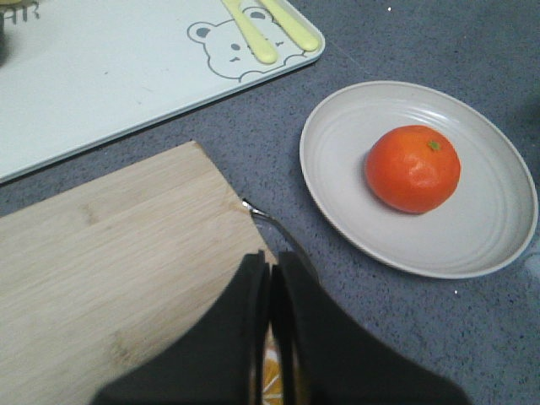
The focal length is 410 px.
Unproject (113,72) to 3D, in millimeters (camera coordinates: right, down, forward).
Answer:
(-145, -102, 384)

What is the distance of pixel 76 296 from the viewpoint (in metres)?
0.26

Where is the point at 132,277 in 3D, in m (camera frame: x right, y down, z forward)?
(-0.090, 0.060, 0.268)

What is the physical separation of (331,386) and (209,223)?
24.3cm

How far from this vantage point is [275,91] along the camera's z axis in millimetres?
407

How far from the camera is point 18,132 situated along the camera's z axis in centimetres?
33.3

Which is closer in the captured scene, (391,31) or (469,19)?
(391,31)

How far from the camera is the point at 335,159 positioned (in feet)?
1.20

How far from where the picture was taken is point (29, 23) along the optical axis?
15.95 inches

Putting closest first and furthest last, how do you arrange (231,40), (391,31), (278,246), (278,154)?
1. (278,246)
2. (278,154)
3. (231,40)
4. (391,31)

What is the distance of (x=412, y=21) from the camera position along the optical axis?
19.87 inches

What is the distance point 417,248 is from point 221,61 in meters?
0.25

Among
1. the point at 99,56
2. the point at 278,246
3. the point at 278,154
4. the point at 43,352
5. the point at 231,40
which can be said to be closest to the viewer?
the point at 43,352

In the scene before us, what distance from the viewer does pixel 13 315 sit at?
0.25 m

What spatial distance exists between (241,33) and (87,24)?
0.506ft

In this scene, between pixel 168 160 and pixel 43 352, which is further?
pixel 168 160

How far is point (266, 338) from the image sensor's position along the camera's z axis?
0.10m

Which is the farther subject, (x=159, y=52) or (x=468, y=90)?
(x=468, y=90)

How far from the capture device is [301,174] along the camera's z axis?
0.36 metres

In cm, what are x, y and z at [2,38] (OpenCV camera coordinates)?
(-22.9, -12.4, 35.6)

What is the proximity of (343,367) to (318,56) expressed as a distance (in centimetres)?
39.3

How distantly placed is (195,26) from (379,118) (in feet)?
0.70

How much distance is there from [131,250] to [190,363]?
0.23m
